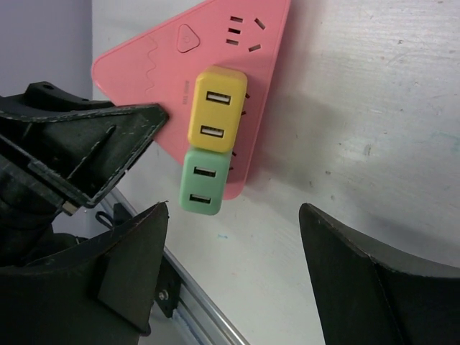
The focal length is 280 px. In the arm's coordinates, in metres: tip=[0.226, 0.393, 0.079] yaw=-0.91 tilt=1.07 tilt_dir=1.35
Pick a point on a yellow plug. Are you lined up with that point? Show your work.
Yellow plug: at (221, 86)
Where the gripper would land if lowered vertically: (309, 194)
Offset right in the image: about -0.004 m
Offset up in the image: about 0.064 m
Image right, in the arm's axes = (cos(yaw), sin(yaw)) = (cos(-0.91), sin(-0.91)) = (0.614, -0.790)
Image up, in the arm's axes = (-sin(yaw), cos(yaw)) = (0.790, 0.614)
Move = offset right * image right + offset up * image up = -0.004 * (0.614, -0.790) + 0.064 * (0.790, 0.614) = (0.048, 0.042) m
New position = tip + move = (0.226, 0.393) + (0.048, 0.042) = (0.274, 0.435) m
Distance to move = sqrt(0.048^2 + 0.042^2) = 0.064 m
Lined up (within 0.02 m)? 0.064 >= 0.02, so no
